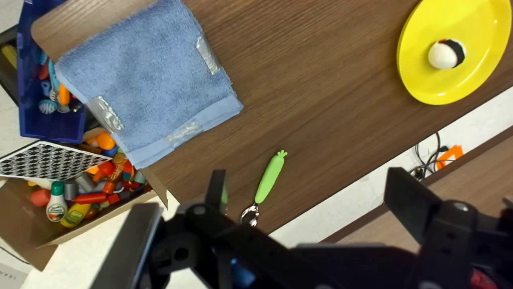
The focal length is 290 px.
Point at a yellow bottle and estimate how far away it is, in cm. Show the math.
Location: (74, 215)
Edges: (67, 227), (82, 204)
Span in pixels = sqrt((82 - 67)**2 + (227 - 204)**2) = 27 px
True span ~ 9.9 cm
Distance = focal length * true span / span in pixels = 290 * 9.9 / 27 = 106.3 cm
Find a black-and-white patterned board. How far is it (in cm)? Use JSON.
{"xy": [52, 160], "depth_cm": 83.3}
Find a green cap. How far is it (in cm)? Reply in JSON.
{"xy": [57, 188], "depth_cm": 97.2}
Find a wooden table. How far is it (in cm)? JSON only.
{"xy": [320, 100], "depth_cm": 43.8}
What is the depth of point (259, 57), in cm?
39.3
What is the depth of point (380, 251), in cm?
9.1
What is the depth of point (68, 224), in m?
1.032
